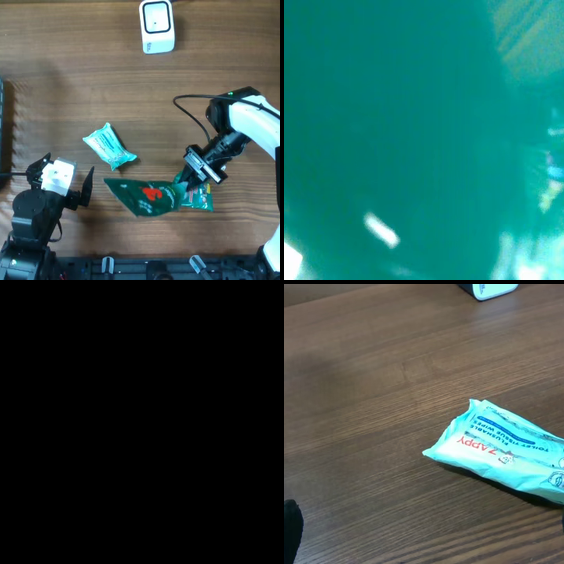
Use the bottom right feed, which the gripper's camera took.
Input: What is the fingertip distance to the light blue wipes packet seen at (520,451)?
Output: I estimate 112 mm.
